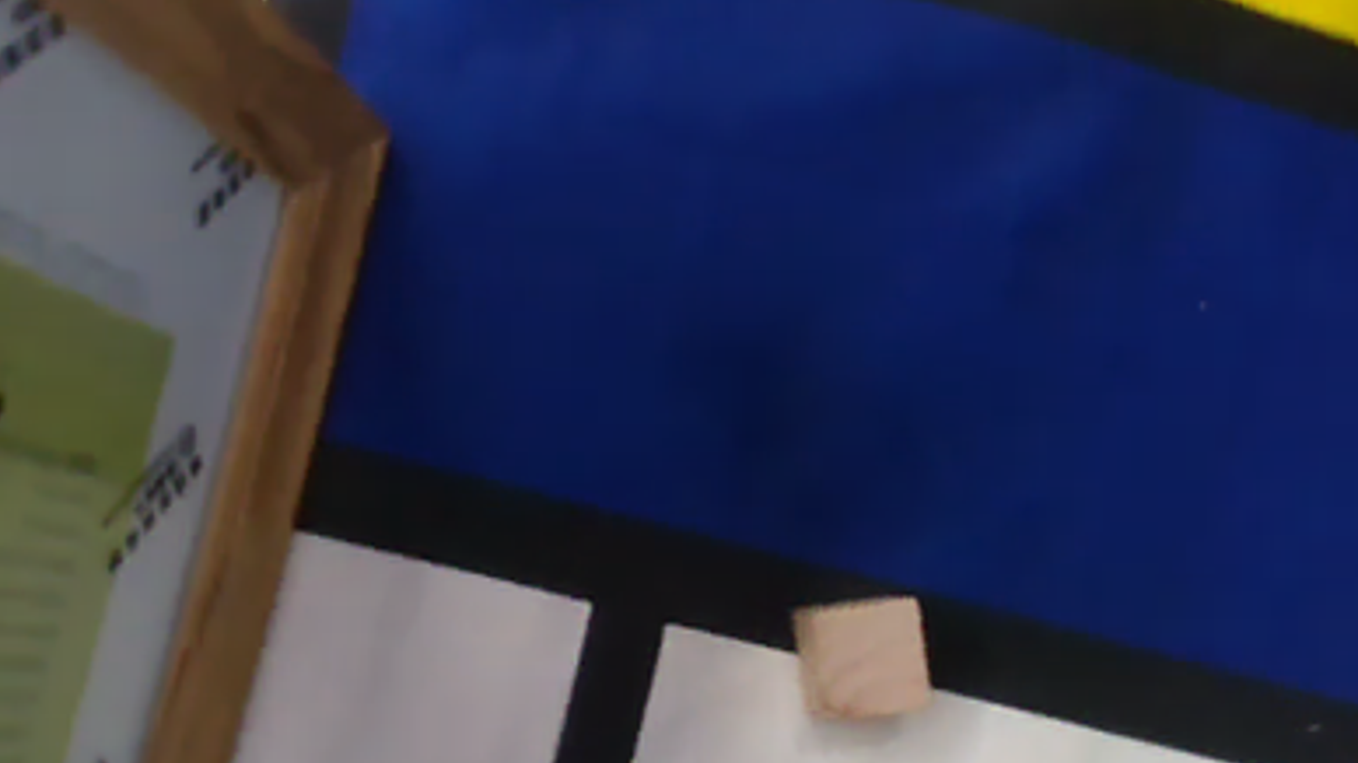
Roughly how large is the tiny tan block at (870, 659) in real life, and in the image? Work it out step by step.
Real span ≈ 3.1 cm
Edge pixels: (803, 667), (922, 653)
Apparent span = √((922 - 803)² + (667 - 653)²) = 120 px
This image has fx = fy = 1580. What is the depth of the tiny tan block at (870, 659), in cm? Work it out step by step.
Depth = focal length · real span / apparent span = 1580 · 3.1 / 120 = 40.8 cm
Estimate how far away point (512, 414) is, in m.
0.426
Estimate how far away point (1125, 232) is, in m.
0.450
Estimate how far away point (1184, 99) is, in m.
0.452
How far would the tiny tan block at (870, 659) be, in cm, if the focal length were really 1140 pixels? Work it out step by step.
Depth = focal length · real span / apparent span = 1140 · 3.1 / 120 = 29.4 cm
